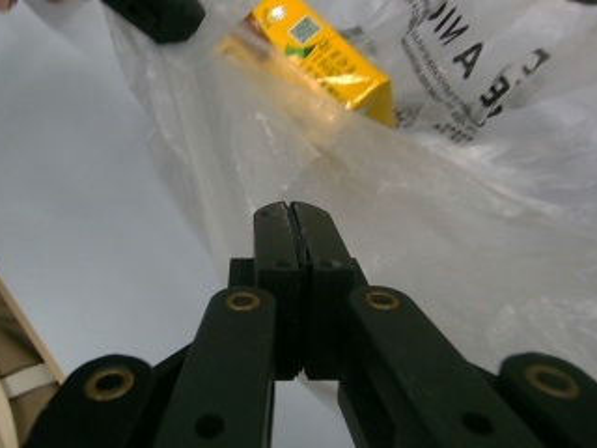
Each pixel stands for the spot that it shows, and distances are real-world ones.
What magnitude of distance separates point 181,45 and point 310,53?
0.208 ft

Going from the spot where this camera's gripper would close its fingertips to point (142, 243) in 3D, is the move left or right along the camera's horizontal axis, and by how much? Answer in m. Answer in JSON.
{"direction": "left", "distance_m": 0.108}

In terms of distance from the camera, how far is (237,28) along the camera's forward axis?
16.0 centimetres

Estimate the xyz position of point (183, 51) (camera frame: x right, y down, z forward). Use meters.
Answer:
(-0.050, -0.076, 0.173)

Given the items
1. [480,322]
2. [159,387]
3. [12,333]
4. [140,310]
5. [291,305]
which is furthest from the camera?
[12,333]

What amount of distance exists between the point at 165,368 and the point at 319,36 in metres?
0.129

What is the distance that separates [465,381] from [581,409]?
0.014 metres

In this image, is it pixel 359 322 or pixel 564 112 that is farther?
pixel 564 112

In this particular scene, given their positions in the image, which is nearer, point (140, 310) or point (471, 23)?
point (471, 23)

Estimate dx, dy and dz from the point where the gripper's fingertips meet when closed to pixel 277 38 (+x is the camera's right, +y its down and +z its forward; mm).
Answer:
(-7, -77, 40)

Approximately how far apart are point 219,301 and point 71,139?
1.002 ft

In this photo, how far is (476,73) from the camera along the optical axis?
8.47 inches

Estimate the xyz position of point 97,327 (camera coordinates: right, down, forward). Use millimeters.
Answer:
(-140, 72, 272)

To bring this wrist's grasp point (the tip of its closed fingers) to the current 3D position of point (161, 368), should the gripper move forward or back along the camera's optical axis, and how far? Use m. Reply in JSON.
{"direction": "back", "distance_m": 0.050}

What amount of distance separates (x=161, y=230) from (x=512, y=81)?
8.81 inches

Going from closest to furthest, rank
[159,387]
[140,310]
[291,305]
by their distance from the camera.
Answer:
[159,387] < [291,305] < [140,310]

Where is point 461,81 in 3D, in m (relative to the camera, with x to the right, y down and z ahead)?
(0.085, -0.075, 0.220)

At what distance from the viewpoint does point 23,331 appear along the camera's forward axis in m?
0.323

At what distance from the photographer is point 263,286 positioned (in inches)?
3.17

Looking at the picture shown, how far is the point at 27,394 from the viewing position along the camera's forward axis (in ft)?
0.956

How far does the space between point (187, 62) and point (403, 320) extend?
0.490ft

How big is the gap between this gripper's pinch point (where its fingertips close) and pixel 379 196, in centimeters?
12.8

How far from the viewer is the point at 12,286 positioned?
30.0cm

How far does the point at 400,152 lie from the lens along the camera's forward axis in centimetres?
23.6

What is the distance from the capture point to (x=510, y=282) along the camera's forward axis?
0.212 m

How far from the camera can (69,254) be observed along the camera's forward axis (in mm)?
291
